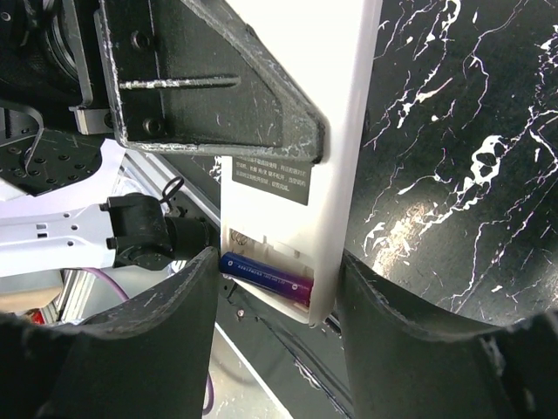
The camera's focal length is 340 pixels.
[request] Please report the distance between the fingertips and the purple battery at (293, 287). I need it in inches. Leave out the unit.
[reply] 1.0
